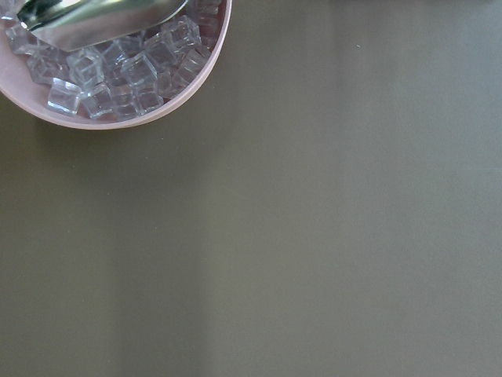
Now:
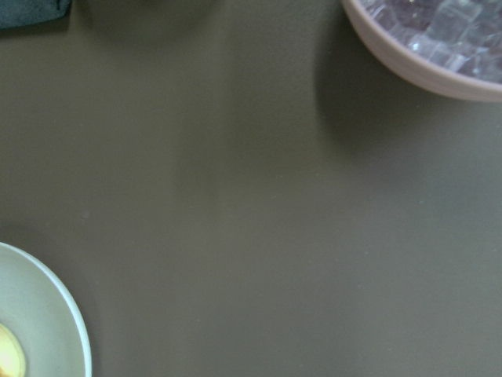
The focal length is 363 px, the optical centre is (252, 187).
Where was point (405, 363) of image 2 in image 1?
[78, 310]
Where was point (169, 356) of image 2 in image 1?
out of view
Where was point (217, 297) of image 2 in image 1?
out of view
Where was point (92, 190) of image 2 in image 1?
out of view
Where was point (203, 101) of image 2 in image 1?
out of view
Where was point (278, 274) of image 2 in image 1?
out of view
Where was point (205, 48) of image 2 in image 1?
out of view
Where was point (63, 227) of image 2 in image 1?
out of view
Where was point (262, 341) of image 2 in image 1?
out of view
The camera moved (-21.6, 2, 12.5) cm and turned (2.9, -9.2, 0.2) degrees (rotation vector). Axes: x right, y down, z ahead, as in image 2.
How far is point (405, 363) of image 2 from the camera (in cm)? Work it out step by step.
Match in image 1: (78, 310)
Lens distortion: small
Corrected for the turn = (78, 310) rotated by (-2.9, 9.2, -0.2) degrees = (143, 323)
Shift in x = 143 − 405 = -262 px
Pixels from centre = 143 − 252 = -109 px
Depth = (focal length × move right − pixels from centre × move ahead) ÷ shift = (363 × (-21.6) − (-109) × 12.5) ÷ (-262) = (-7840.8 − (-1362.5)) ÷ (-262) = -6478.3 ÷ (-262) = 24.7 cm
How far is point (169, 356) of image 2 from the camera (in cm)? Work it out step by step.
Match in image 1: out of view, so can't triangulate
Depth by eye ≈ 27.6 cm
